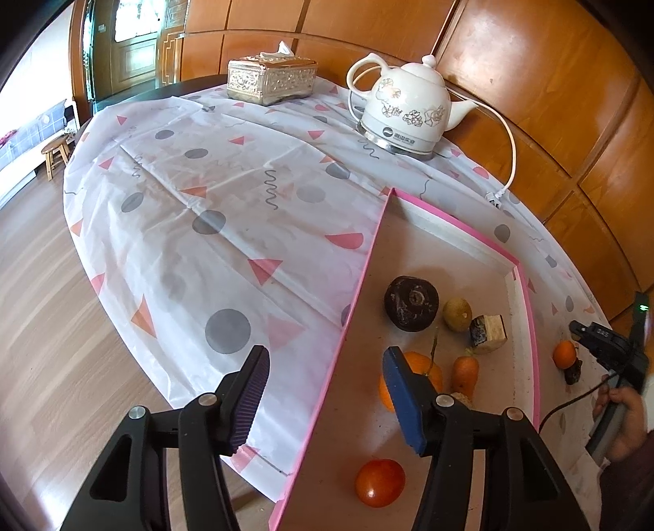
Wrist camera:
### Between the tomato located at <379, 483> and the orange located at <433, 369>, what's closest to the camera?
The tomato

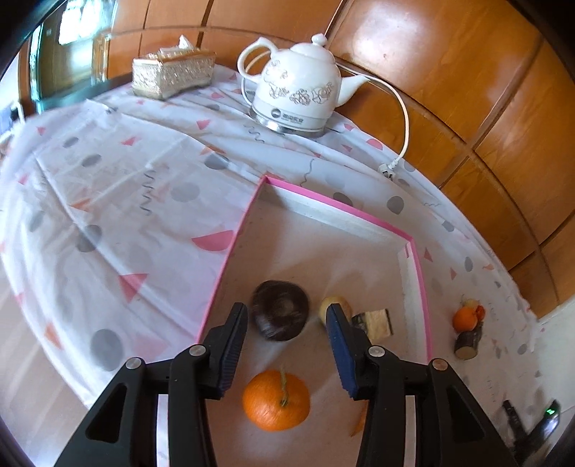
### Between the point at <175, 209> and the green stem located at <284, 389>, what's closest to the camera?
The green stem located at <284, 389>

